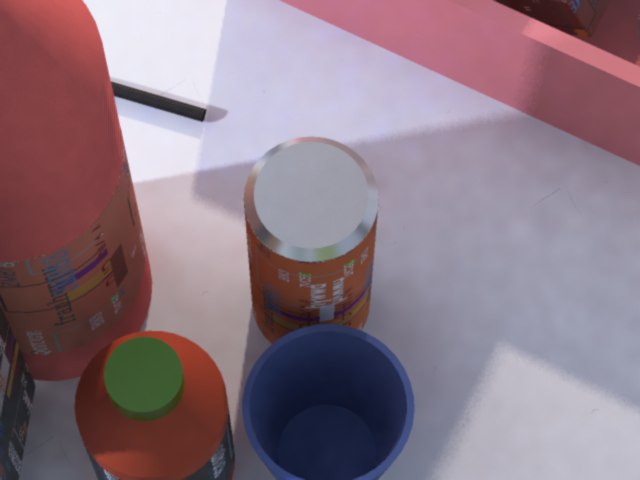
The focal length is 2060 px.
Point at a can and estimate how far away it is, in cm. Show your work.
Position in the image: (310, 236)
Endpoints: (247, 243), (375, 233)
Apparent size = sqrt((375 - 247)^2 + (243 - 233)^2) = 128 px
Real size ≈ 5.2 cm
Distance = focal length * real size / apparent size = 2060 * 5.2 / 128 = 83.7 cm
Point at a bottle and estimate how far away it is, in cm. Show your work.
Position in the image: (155, 411)
Endpoints: (75, 405), (227, 405)
Apparent size = 227 - 75 = 152 px
Real size ≈ 6.0 cm
Distance = focal length * real size / apparent size = 2060 * 6.0 / 152 = 81.3 cm
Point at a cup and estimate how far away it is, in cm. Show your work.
Position in the image: (328, 405)
Endpoints: (242, 402), (413, 402)
Apparent size = 413 - 242 = 171 px
Real size ≈ 6.9 cm
Distance = focal length * real size / apparent size = 2060 * 6.9 / 171 = 83.1 cm
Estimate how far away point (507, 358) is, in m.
0.923
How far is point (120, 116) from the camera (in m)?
0.964
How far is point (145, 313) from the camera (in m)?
0.924
